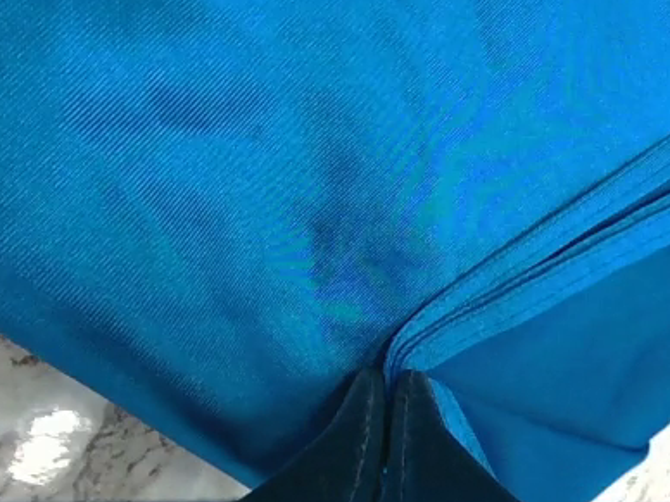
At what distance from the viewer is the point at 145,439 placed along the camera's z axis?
0.14m

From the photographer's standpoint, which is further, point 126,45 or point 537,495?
point 537,495

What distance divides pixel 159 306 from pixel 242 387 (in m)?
0.02

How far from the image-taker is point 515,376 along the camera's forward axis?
0.520ft

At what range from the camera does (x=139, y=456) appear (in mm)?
142

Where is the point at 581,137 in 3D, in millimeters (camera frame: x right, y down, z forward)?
(56, -26, 150)

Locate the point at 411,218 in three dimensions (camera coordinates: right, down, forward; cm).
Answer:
(1.6, -0.7, 14.2)

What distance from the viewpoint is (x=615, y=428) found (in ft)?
0.56

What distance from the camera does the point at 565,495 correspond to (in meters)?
0.17

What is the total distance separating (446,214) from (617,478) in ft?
0.30

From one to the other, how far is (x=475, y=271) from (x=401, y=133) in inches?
1.41

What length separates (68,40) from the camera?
4.57 inches

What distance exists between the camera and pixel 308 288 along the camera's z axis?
0.454 feet

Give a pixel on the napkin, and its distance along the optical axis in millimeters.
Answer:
[265, 140], 128 millimeters

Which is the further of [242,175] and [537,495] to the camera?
[537,495]

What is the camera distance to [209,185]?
0.13m

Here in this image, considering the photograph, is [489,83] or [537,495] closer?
[489,83]

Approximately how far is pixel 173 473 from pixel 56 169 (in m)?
0.07
